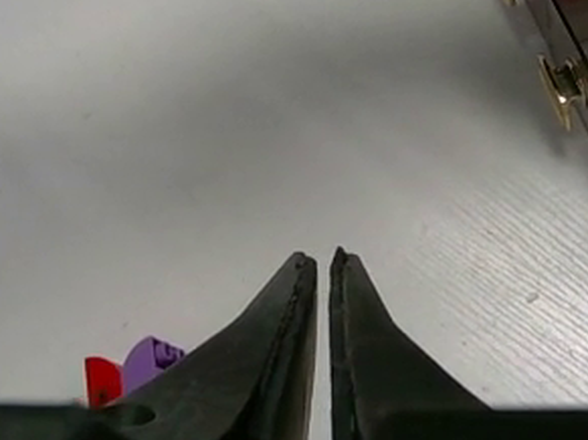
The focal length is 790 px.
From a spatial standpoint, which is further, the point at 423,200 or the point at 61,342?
the point at 61,342

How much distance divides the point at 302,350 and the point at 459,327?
295mm

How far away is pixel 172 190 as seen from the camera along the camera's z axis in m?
0.469

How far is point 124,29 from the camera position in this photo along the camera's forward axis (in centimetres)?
52.9

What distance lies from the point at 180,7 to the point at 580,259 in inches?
11.90

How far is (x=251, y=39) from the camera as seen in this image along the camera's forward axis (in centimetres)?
48.9

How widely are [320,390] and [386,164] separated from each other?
34.8cm

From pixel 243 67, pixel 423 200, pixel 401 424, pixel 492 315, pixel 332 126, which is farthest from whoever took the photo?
pixel 243 67

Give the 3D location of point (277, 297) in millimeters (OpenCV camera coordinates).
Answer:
(-2, 12, 124)

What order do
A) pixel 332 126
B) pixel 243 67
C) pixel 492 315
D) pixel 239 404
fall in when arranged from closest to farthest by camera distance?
1. pixel 239 404
2. pixel 492 315
3. pixel 332 126
4. pixel 243 67

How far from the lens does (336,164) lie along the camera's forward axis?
43.8 cm

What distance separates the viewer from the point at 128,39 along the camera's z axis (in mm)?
524

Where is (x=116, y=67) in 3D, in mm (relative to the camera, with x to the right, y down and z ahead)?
(-114, -99, 518)

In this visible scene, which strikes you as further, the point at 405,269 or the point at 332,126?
the point at 332,126

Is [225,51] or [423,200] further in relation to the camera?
[225,51]

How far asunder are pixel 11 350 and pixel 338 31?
0.869 ft

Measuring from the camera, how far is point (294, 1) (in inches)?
19.25

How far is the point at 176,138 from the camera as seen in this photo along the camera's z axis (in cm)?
48.2

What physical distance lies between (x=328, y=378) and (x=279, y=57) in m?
0.405

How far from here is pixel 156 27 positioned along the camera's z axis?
519 millimetres

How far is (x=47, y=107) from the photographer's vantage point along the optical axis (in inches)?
20.73

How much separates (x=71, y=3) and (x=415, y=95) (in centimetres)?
26.4

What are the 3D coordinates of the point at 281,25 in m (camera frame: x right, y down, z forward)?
(-0.007, -0.120, 0.485)
